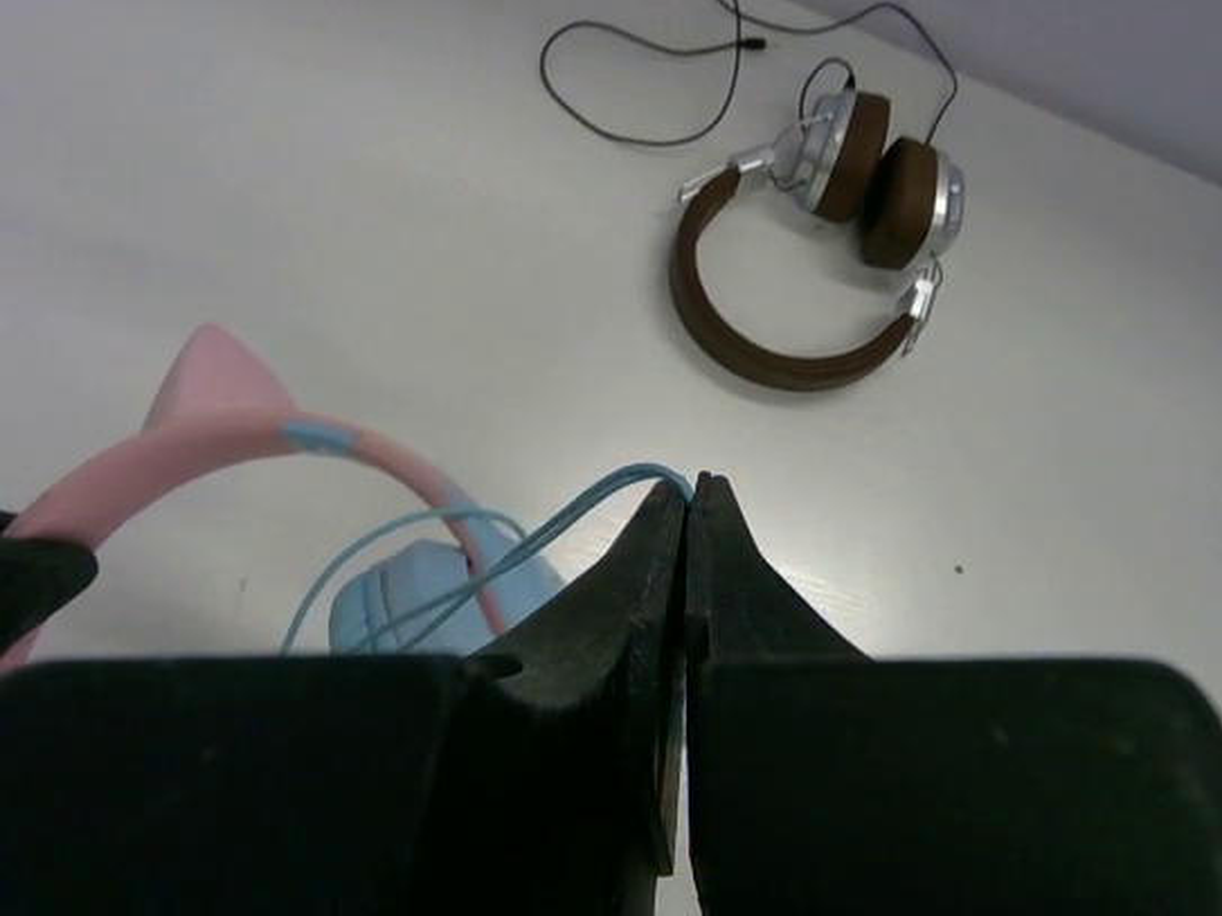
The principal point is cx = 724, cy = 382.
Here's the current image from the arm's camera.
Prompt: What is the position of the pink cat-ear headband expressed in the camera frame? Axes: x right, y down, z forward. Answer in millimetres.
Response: (-152, 8, 266)

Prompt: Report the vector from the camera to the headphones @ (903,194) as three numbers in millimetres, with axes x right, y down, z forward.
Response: (104, -109, 516)

